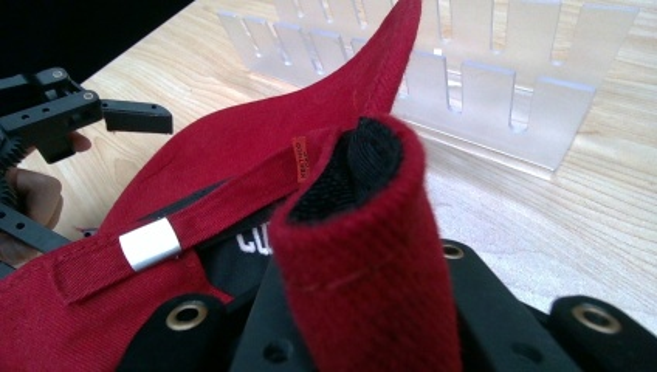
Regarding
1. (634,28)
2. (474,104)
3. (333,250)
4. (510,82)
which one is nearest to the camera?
(333,250)

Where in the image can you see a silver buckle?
(149,242)

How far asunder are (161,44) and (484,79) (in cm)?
41.4

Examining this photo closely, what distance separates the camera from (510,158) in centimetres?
22.1

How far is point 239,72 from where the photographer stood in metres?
0.357

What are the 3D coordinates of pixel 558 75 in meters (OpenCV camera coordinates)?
(0.153, -0.073, 0.222)

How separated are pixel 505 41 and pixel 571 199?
4.41 inches

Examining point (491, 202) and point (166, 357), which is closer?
point (166, 357)

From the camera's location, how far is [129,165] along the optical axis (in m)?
0.319

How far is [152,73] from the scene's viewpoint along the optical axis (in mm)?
402

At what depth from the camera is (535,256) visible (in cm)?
18.5

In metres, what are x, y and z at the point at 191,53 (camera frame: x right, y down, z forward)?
(-0.165, -0.160, 0.405)

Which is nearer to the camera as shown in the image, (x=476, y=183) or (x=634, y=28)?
(x=476, y=183)

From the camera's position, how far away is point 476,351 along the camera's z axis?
5.3 cm

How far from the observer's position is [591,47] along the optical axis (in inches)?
7.81

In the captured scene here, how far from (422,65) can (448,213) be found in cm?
9.2

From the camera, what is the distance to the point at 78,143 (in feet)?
0.659

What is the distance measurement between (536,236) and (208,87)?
0.325 m

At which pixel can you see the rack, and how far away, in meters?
(479, 86), 0.190 meters
